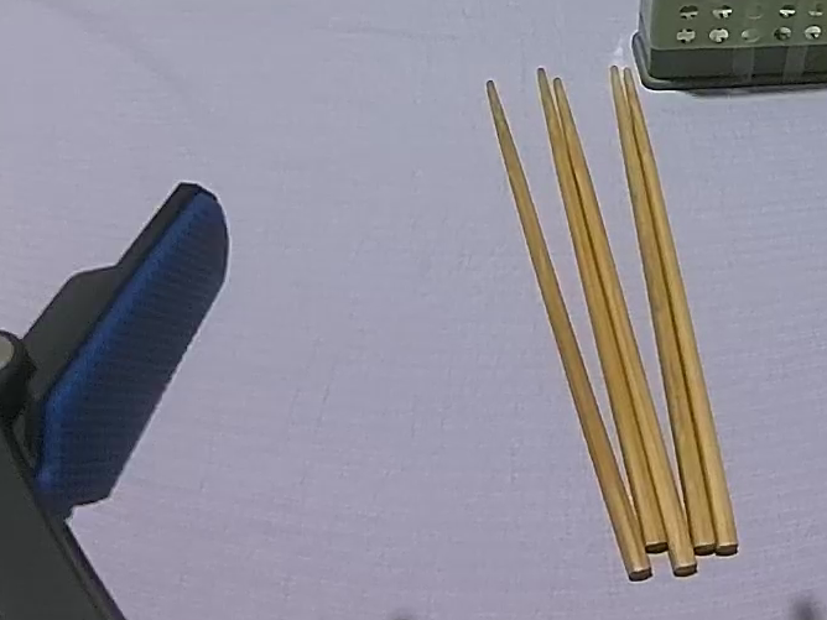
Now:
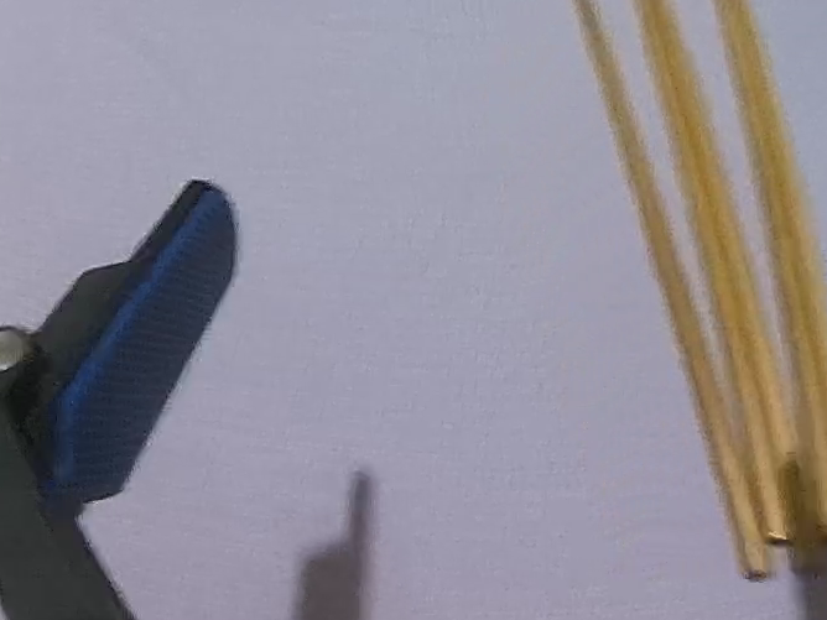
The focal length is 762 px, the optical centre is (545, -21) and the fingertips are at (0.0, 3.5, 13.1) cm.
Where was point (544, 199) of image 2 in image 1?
[465, 286]
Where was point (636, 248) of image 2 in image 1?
[541, 324]
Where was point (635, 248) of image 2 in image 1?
[541, 323]
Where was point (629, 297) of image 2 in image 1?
[534, 362]
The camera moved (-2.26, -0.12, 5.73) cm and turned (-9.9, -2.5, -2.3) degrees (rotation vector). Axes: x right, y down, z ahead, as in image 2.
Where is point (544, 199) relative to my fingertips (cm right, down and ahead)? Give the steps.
Match in image 1: (465, 286)
Lens distortion: too large to triangulate
Depth by eye: about 23.6 cm
Right of the camera: about -0.1 cm
Down from the camera: about 7.0 cm
Offset = (right, down, depth) - fingertips = (-0.1, 7.0, 23.6) - (0.0, 3.5, 13.1) = (-0.1, 3.5, 10.5) cm
If I closed now, would that point be between the fingertips? no
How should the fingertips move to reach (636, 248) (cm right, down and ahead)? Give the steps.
Match in image 1: (541, 324)
Lens distortion: too large to triangulate
Depth by eye: about 22.0 cm
Right of the camera: about 2.7 cm
Down from the camera: about 8.2 cm
Offset = (right, down, depth) - fingertips = (2.7, 8.2, 22.0) - (0.0, 3.5, 13.1) = (2.7, 4.7, 8.9) cm
If I closed now, would that point be between the fingertips? no
